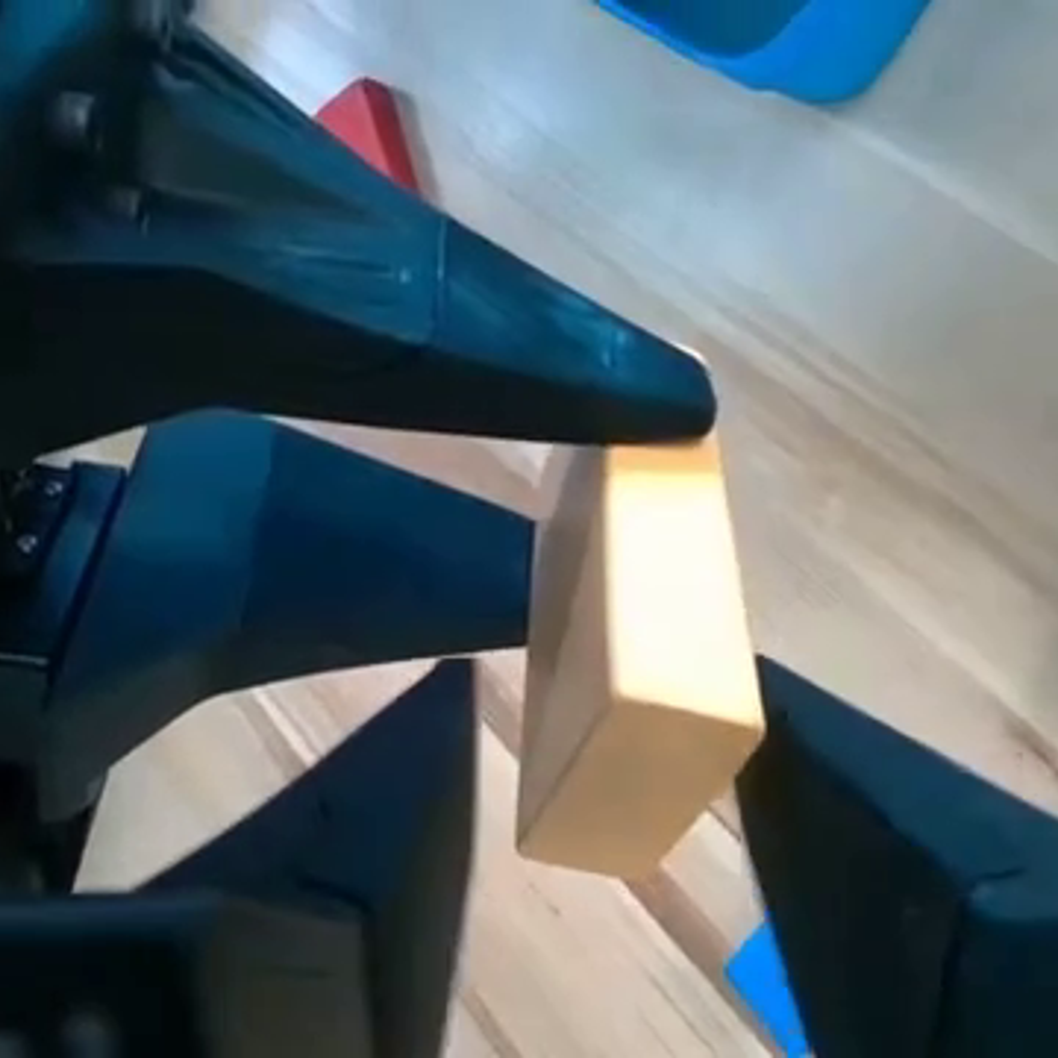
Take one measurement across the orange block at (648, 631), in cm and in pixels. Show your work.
Actual span ≈ 4.6 cm
Edge pixels: (632, 877), (660, 449)
Span in pixels = √((660 − 632)² + (877 − 449)²) = 429 px
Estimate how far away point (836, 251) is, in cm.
25.8
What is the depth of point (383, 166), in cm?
33.3
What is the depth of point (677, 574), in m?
0.094
